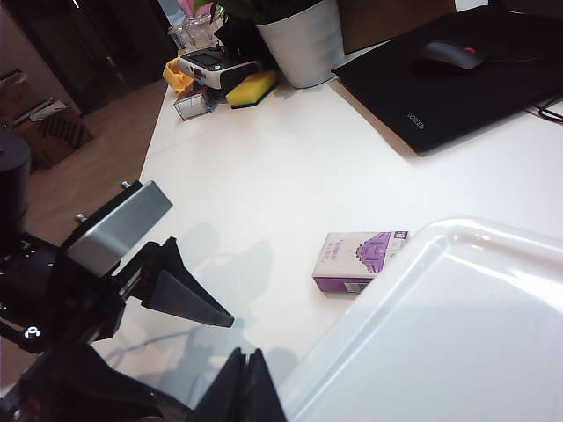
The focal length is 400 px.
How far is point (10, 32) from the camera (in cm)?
382.5
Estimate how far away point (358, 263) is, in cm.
33.1
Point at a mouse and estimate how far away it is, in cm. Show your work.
Position in the image: (462, 56)
Edges: (422, 48), (485, 60)
Size in pixels = sqrt((485 - 422)^2 + (60 - 48)^2) = 64 px
True size ≈ 8.8 cm
Depth = focal length * true size / size in pixels = 400 * 8.8 / 64 = 55.0 cm
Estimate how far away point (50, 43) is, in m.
4.387
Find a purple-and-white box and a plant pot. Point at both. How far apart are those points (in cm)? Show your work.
Purple-and-white box: at (353, 258), depth ≈ 33.7 cm
Plant pot: at (303, 41), depth ≈ 71.3 cm
Offset across the image ≈ 34.1 cm
Depth offset = 71.3 - 33.7 = 37.6 cm
Total distance = sqrt(offset across the image^2 + depth offset^2) = sqrt(34.1^2 + 37.6^2) = 50.8 cm
